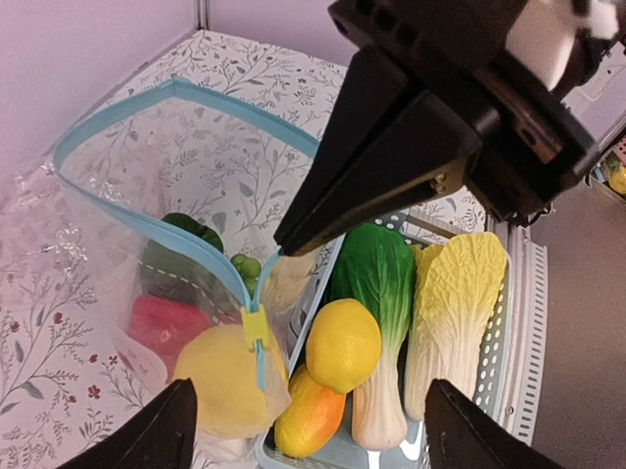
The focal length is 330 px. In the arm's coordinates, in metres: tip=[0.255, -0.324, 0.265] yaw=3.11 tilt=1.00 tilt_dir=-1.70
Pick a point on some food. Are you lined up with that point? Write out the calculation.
Food: at (309, 422)
Where the gripper would land if it went straight down: (275, 409)
Gap right in the picture ≈ 0.027 m
Gap up in the picture ≈ -0.013 m
Picture right, in the arm's axes = (cos(yaw), sin(yaw)) = (cos(3.11), sin(3.11)) = (-1.000, 0.032)
Picture up, in the arm's axes = (-sin(yaw), cos(yaw)) = (-0.032, -1.000)
Move = gap right × picture right + gap up × picture up = 0.027 × (-1.000, 0.032) + (-0.013) × (-0.032, -1.000) = (-0.027, 0.014) m
Goal = tip + move = (0.255, -0.324) + (-0.027, 0.014) = (0.228, -0.310) m
Distance to move = √((-0.027)² + 0.014²) = 0.030 m
Lined up (within 0.02 m)? 0.030 ≥ 0.02, so no
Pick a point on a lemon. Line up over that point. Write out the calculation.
Lemon: at (344, 342)
Where the gripper would land if it went straight down: (275, 409)
Gap right in the picture ≈ 0.049 m
Gap up in the picture ≈ 0.053 m
Picture right, in the arm's axes = (cos(yaw), sin(yaw)) = (cos(3.11), sin(3.11)) = (-1.000, 0.032)
Picture up, in the arm's axes = (-sin(yaw), cos(yaw)) = (-0.032, -1.000)
Move = gap right × picture right + gap up × picture up = 0.049 × (-1.000, 0.032) + 0.053 × (-0.032, -1.000) = (-0.051, -0.051) m
Goal = tip + move = (0.255, -0.324) + (-0.051, -0.051) = (0.204, -0.375) m
Distance to move = √((-0.051)² + (-0.051)²) = 0.072 m
Already lined up (within 0.02 m)? 0.072 ≥ 0.02, so no
